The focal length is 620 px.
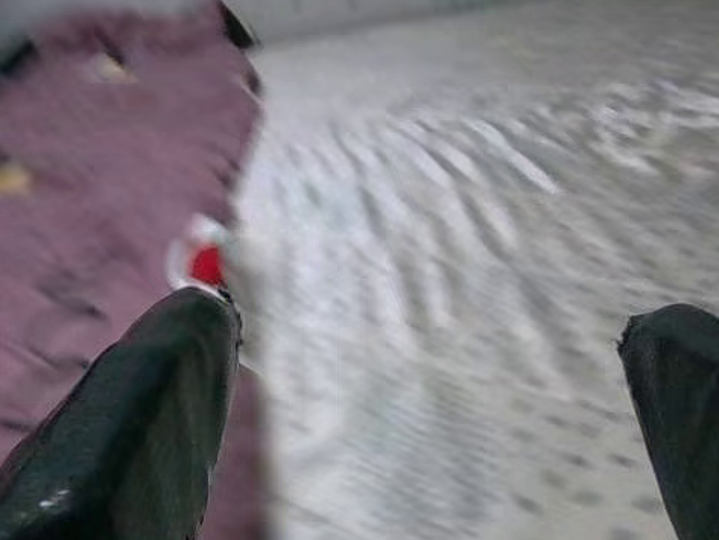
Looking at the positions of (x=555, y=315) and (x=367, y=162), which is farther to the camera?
(x=367, y=162)

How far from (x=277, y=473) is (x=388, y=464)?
0.047 metres

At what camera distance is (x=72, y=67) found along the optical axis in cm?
112.5

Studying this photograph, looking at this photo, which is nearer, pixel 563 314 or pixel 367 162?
pixel 563 314

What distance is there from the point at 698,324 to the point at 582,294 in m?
0.264

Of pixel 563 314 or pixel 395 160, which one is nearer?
pixel 563 314

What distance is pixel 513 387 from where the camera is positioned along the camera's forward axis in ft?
0.922

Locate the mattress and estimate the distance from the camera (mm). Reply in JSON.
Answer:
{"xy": [508, 286], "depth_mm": 359}

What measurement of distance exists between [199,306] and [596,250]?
332 millimetres

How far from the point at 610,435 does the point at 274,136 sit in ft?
1.860

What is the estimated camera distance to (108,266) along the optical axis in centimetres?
39.5

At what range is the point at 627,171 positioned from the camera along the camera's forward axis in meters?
0.475

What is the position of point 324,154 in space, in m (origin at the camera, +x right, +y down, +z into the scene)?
(-0.035, -0.116, 0.632)

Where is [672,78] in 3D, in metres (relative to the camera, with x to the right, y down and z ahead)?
(0.344, -0.210, 0.672)

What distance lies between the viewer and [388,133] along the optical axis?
2.160ft

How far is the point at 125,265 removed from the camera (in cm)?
39.0

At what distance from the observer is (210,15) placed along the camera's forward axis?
124.4cm

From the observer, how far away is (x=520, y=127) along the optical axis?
1.989 ft
